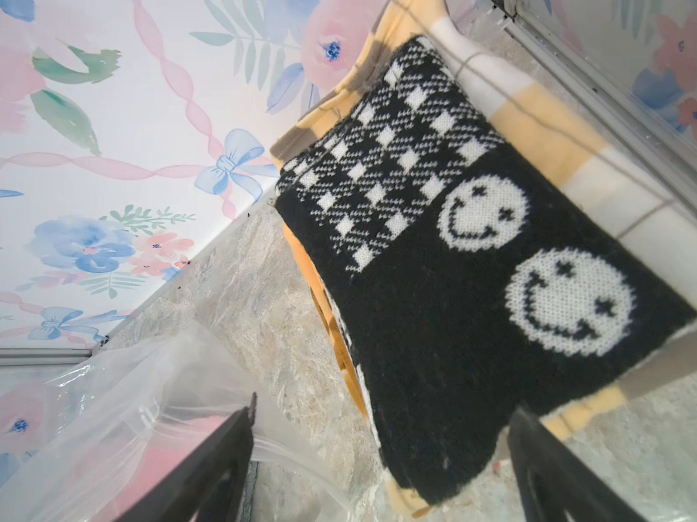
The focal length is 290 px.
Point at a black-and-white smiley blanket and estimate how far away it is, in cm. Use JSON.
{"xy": [500, 307], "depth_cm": 19.1}
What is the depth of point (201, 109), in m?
0.435
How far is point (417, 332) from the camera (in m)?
0.219
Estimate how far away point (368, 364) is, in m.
0.237
